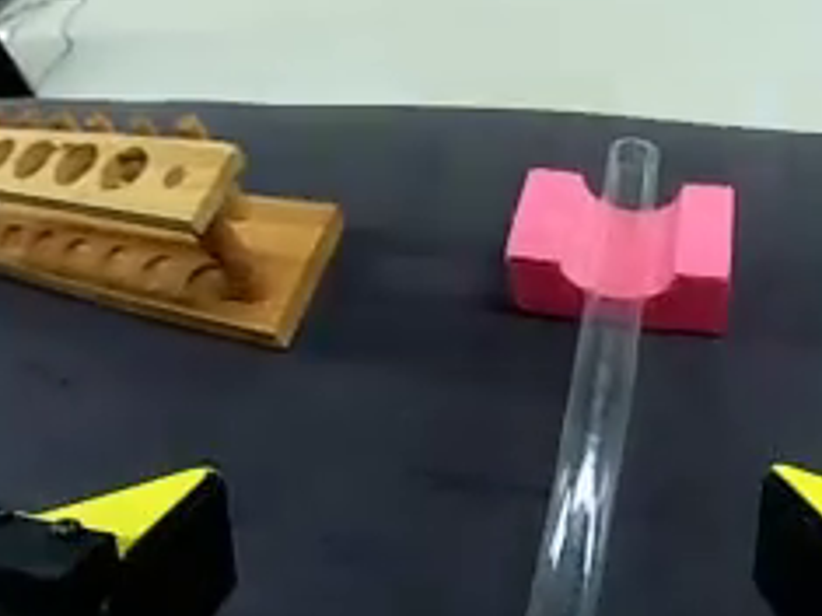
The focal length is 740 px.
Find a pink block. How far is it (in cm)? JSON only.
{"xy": [673, 253], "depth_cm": 25.2}
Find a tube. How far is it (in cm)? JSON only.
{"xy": [596, 435], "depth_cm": 23.8}
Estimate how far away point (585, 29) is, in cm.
173.1
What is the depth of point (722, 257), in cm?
24.6
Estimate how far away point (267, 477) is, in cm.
25.3
